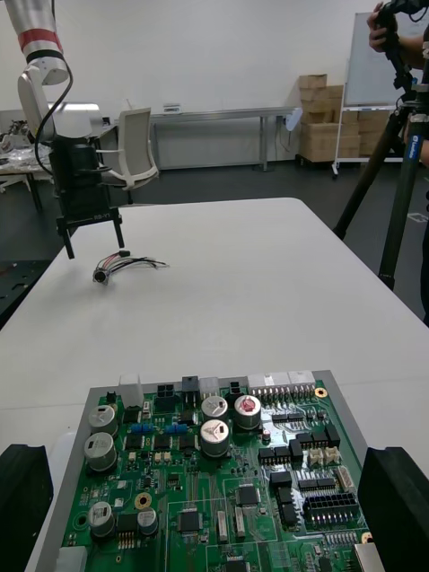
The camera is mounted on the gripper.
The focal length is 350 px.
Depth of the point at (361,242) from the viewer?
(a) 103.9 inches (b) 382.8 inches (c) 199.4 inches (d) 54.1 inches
a
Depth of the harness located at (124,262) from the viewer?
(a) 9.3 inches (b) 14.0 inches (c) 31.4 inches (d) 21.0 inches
c
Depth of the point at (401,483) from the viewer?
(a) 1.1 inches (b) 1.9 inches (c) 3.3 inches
c
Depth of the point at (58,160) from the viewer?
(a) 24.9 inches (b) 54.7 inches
a
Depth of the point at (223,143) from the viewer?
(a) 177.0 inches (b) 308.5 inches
a
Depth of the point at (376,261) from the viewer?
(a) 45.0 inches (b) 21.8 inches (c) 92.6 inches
c
